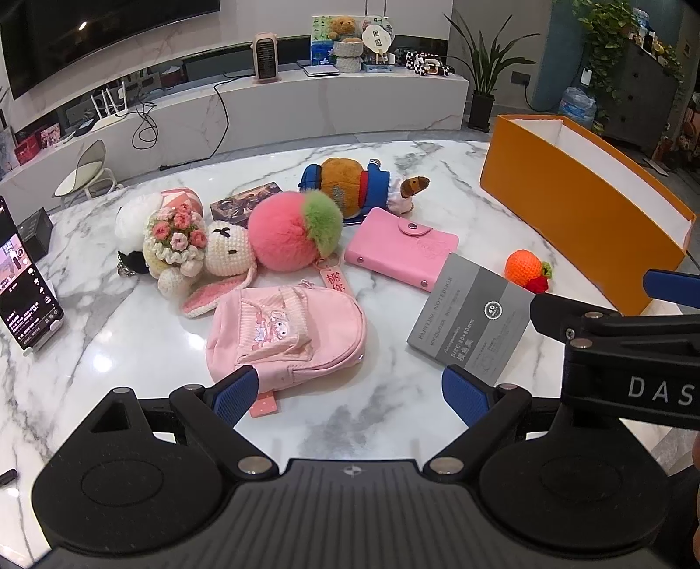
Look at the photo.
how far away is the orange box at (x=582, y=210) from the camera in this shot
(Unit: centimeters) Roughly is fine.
30 cm
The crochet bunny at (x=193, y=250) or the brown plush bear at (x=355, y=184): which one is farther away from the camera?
The brown plush bear
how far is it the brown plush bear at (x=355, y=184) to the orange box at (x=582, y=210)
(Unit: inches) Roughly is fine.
11 in
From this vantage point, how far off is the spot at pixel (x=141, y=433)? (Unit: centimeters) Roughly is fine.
6 cm
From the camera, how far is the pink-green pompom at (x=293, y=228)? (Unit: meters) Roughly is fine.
0.28 m
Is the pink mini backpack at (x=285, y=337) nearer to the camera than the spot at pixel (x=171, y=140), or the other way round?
The pink mini backpack at (x=285, y=337)
